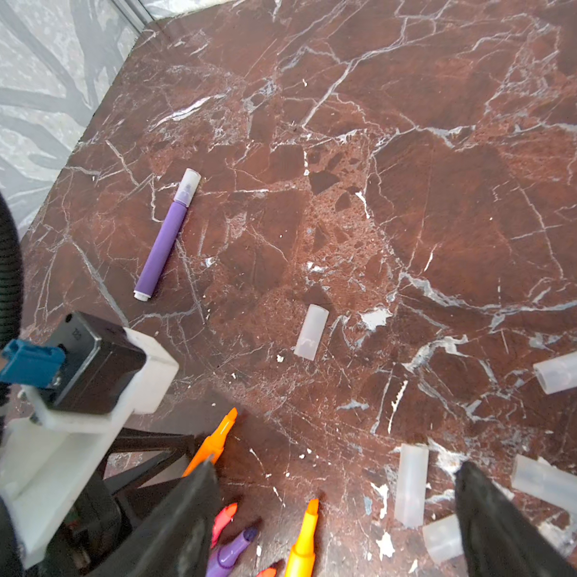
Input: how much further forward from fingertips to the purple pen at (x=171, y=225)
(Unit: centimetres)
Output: 25.9 cm
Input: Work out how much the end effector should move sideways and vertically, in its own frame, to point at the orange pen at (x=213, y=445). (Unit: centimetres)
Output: left by 8.7 cm; down by 10.9 cm
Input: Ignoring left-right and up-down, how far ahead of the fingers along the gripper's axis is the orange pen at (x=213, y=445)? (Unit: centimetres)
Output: 9.8 cm
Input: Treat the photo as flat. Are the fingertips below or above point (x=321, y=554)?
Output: above
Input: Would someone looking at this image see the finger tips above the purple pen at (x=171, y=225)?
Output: no
